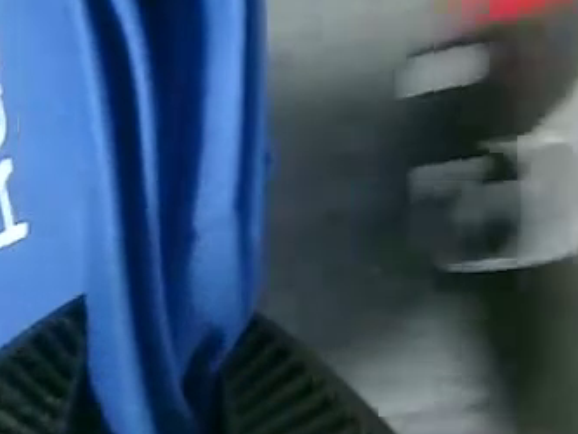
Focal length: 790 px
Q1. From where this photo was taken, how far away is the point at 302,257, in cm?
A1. Approx. 21.9 cm.

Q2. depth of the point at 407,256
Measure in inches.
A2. Approx. 8.4 in.

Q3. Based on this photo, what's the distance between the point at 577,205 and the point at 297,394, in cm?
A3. Approx. 8.4 cm.

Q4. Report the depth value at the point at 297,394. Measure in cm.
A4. Approx. 10.7 cm.

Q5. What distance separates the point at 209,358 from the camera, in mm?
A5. Approx. 114 mm.

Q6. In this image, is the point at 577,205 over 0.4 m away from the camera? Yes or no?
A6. No.

